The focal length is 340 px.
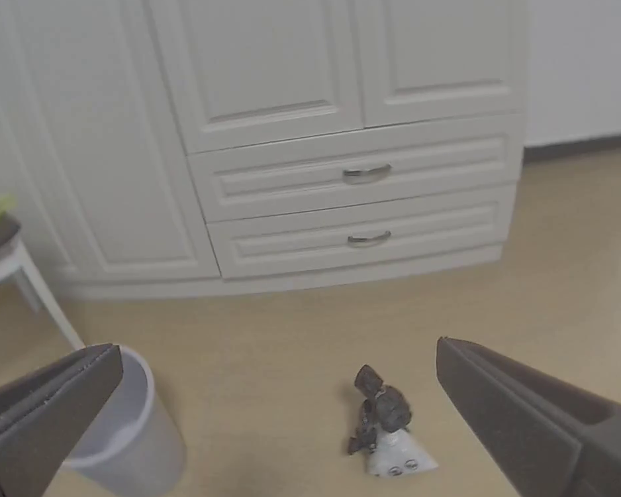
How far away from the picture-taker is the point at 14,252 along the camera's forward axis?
1.819 feet

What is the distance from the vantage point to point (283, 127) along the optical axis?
0.684 meters

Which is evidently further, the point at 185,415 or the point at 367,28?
the point at 185,415

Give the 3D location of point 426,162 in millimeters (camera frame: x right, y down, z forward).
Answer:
(270, -188, 753)

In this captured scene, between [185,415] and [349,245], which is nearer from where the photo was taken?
[185,415]

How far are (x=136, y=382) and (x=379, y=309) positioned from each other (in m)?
0.597

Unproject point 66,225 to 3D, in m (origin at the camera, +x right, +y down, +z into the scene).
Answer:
(-0.672, -0.038, 0.809)

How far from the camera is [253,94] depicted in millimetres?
636

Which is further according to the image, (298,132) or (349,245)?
(349,245)

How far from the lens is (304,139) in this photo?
0.701m

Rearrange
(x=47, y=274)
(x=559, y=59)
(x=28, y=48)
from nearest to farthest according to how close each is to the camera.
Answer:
(x=28, y=48) → (x=47, y=274) → (x=559, y=59)

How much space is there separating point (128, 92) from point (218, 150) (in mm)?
237

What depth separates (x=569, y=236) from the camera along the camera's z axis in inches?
39.27

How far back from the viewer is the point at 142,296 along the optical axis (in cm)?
98.3

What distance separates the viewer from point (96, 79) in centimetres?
58.2

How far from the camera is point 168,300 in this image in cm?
98.7

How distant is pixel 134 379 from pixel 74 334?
0.973ft

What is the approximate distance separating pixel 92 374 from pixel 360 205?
0.766 m

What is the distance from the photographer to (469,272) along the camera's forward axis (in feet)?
3.139

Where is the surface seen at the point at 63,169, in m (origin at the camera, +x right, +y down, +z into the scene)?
(-0.617, -0.174, 0.706)

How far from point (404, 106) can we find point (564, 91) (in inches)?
45.89

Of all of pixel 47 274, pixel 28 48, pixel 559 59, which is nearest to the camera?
pixel 28 48

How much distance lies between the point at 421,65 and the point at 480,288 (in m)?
0.602
